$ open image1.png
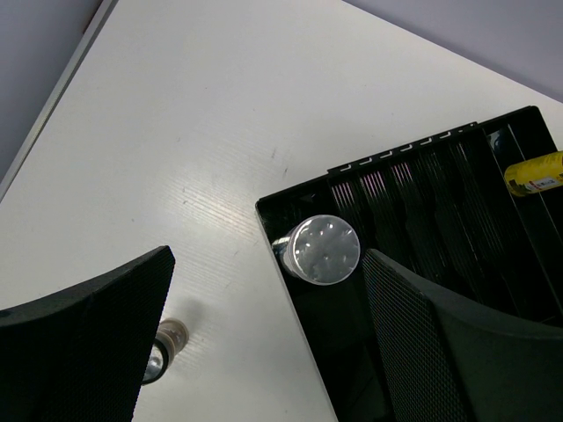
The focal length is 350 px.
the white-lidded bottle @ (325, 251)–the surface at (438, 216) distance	23.5 centimeters
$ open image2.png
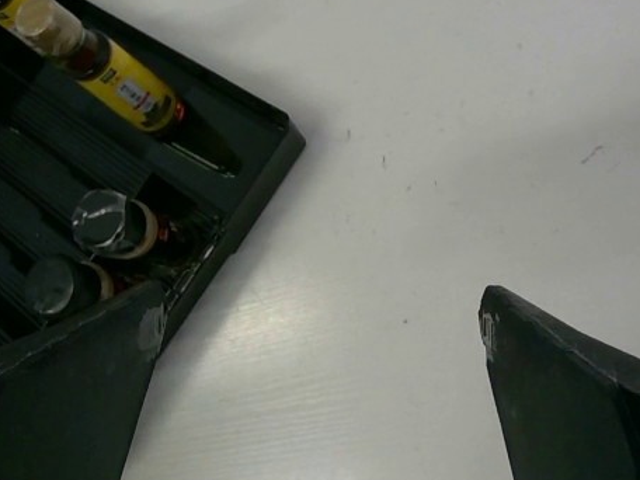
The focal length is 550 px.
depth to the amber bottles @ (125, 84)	39.8 centimeters
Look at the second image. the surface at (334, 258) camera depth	42.0 centimeters
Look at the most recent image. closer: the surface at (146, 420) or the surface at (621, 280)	The surface at (621, 280)
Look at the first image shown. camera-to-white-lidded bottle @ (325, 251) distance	28.1 centimeters
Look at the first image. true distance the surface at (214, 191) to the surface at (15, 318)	36.3 centimeters
